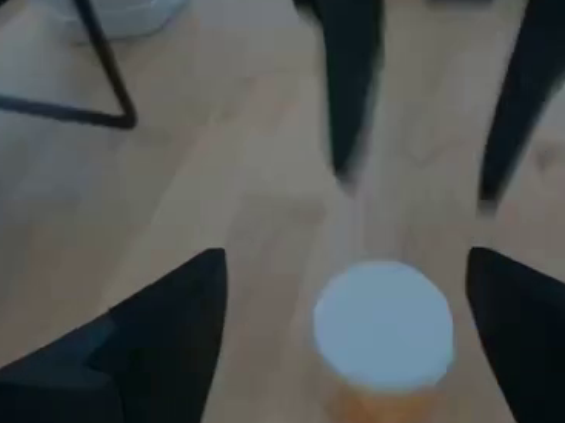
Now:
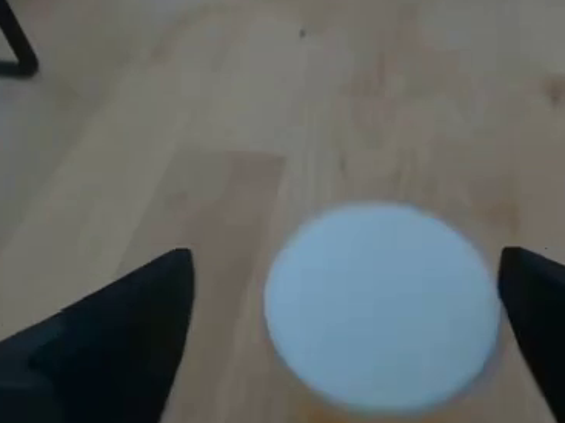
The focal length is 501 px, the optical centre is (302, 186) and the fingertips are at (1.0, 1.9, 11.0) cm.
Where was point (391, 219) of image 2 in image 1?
[396, 277]
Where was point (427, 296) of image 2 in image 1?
[410, 328]
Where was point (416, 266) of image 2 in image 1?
[406, 310]
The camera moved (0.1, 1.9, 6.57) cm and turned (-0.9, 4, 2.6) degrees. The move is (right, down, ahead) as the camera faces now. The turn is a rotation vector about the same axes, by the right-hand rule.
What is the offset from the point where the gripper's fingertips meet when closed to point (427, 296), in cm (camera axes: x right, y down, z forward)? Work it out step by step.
Same point in image 1: (410, 328)
Lens distortion: small
With the camera's turn undone = (410, 328) rotated by (0.9, -4, -2.6) degrees = (380, 314)
Shift in x = 380 - 427 = -47 px
Pixels from centre = 380 - 302 = 78 px
Depth = (focal length · move right - pixels from centre · move ahead) / shift = (501 · 0.1 - 78 · 6.57) / (-47) = (50.1 - 512.46) / (-47) = -462.36 / (-47) = 9.8 cm
Right of the camera = (x - centre x) · depth / focal length = (427 - 302) · 9.8 / 501 = 2.4 cm
Down from the camera = (y - centre y) · depth / focal length = (296 - 186) · 9.8 / 501 = 2.2 cm
From the fingertips = (right, down, depth) - fingertips = (2.4, 2.2, 9.8) - (1.0, 1.9, 11.0) = (1.4, 0.3, -1.2) cm
Between the fingers? yes
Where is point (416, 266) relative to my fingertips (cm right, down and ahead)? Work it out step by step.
Same point in image 1: (406, 310)
Lens distortion: small
With the camera's turn undone = (406, 310) rotated by (0.9, -4, -2.6) degrees = (375, 296)
Shift in x = 375 - 416 = -41 px
Pixels from centre = 375 - 302 = 73 px
Depth = (focal length · move right - pixels from centre · move ahead) / shift = (501 · 0.1 - 73 · 6.57) / (-41) = (50.1 - 479.61) / (-41) = -429.51 / (-41) = 10.5 cm
Right of the camera = (x - centre x) · depth / focal length = (416 - 302) · 10.5 / 501 = 2.4 cm
Down from the camera = (y - centre y) · depth / focal length = (266 - 186) · 10.5 / 501 = 1.7 cm
From the fingertips = (right, down, depth) - fingertips = (2.4, 1.7, 10.5) - (1.0, 1.9, 11.0) = (1.4, -0.2, -0.5) cm
Between the fingers? yes
